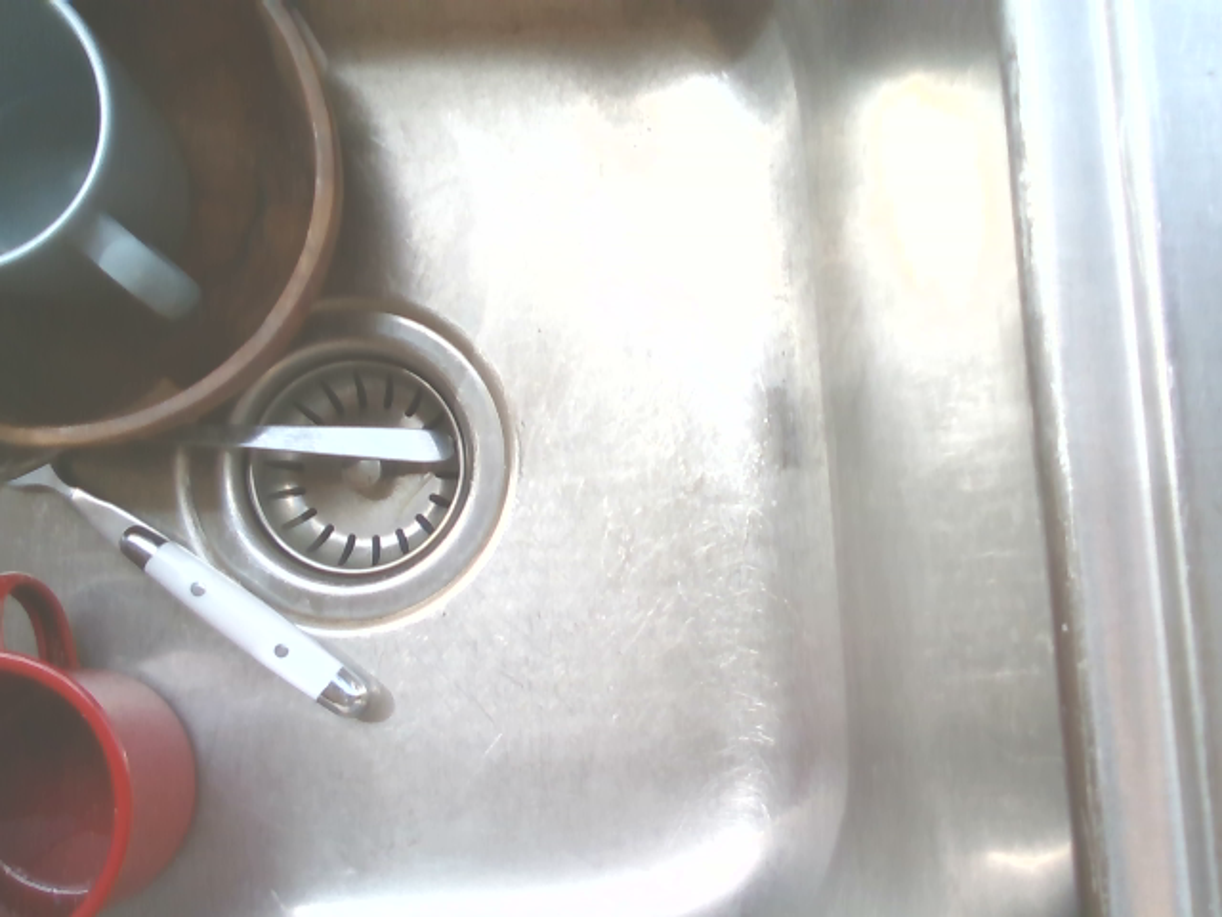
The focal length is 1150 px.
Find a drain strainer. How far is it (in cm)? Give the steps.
Pixel: (350, 516)
Edge pixels: (347, 361), (365, 574)
Apparent size = √((365 − 347)² + (574 − 361)²) = 214 px
Actual size ≈ 8.0 cm
Distance from the camera = focal length × actual size / apparent size = 1150 × 8.0 / 214 = 43.0 cm
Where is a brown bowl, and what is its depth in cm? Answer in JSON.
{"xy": [90, 377], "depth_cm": 41.6}
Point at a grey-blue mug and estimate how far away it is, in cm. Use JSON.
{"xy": [96, 201], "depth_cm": 35.3}
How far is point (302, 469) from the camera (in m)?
0.435
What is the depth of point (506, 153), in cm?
43.2
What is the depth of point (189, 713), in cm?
41.6
